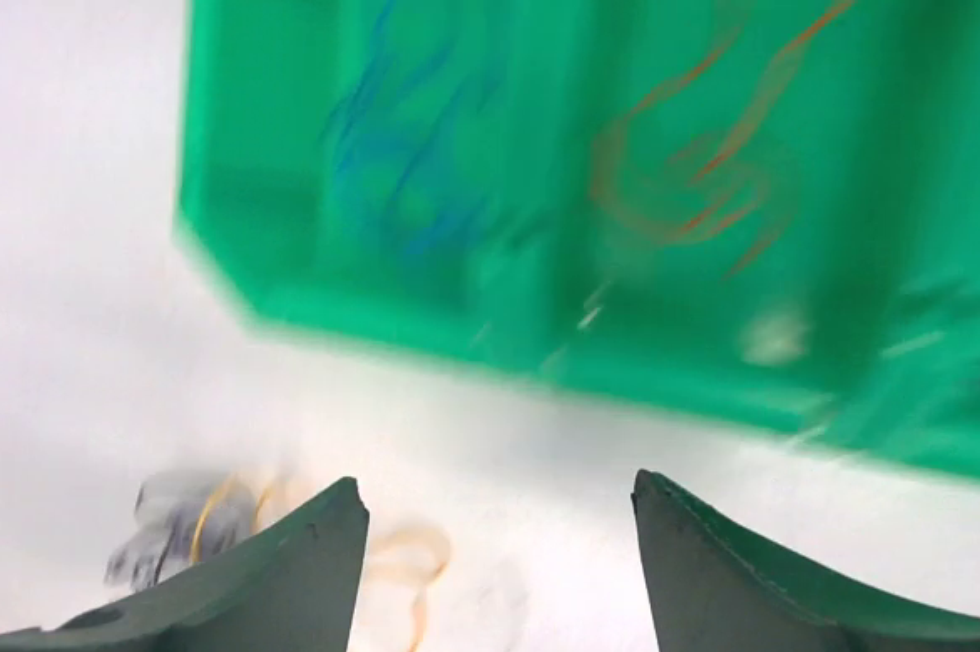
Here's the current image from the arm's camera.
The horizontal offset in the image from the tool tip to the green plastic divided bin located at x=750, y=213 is 0.09 metres right.
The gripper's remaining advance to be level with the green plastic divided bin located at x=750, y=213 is 0.13 metres.
